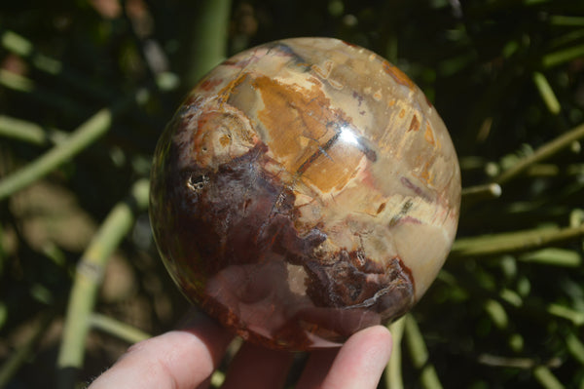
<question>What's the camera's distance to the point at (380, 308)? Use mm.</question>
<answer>about 257 millimeters</answer>
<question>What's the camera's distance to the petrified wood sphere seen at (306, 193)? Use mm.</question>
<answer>about 238 millimeters</answer>
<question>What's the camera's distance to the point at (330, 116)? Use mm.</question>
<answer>about 244 millimeters</answer>
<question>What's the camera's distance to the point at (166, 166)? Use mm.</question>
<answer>about 255 millimeters</answer>
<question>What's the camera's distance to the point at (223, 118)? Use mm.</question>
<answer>about 248 millimeters</answer>
